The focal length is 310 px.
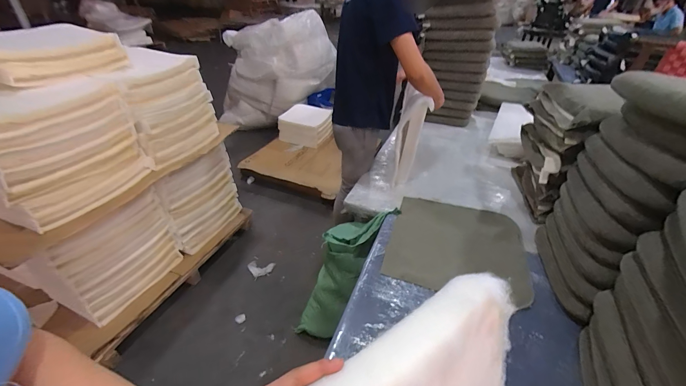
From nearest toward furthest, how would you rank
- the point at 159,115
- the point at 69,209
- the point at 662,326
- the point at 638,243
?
the point at 662,326
the point at 638,243
the point at 69,209
the point at 159,115

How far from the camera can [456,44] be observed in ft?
6.228

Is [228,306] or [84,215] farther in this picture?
[228,306]

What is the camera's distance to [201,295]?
165.6 centimetres

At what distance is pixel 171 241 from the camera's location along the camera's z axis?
1615 millimetres

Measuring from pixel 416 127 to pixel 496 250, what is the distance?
604 mm

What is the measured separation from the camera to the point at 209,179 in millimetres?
1741

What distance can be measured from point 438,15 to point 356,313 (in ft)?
5.695

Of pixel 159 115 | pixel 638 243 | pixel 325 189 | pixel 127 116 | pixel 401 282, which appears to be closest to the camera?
pixel 638 243

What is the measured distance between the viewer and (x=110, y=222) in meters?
1.308

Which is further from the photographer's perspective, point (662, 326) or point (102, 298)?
point (102, 298)

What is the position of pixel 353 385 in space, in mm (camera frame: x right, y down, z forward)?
(13, 230, 367)

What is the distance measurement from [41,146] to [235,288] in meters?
1.043

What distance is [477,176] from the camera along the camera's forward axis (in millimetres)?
1574

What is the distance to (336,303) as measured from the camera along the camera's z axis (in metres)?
1.399

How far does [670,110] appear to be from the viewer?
64.3 centimetres

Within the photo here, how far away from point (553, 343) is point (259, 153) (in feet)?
8.165

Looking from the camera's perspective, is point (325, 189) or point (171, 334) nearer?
point (171, 334)

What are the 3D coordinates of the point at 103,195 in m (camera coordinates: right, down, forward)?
(-0.965, 0.012, 1.239)

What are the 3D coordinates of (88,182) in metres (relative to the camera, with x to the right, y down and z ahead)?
(-0.977, -0.038, 1.179)

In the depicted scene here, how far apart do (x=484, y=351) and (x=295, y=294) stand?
4.128ft

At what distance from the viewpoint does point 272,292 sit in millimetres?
1669

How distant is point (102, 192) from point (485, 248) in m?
1.497
